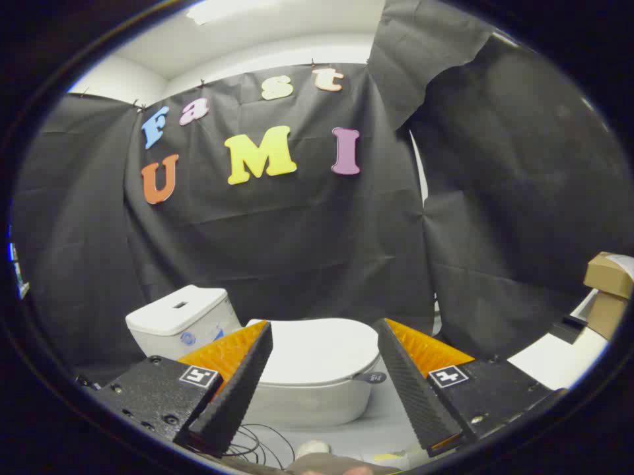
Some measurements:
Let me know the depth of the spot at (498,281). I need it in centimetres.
Maybe 50.3 centimetres.
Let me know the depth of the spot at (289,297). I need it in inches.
48.3 inches from the camera.
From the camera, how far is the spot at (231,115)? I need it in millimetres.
The spot at (231,115) sits about 1082 millimetres away.
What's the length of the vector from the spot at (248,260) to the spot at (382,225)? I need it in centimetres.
That's roughly 78.8 centimetres.
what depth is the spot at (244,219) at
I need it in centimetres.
That's 116.8 centimetres.
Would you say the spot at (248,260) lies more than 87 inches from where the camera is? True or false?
false
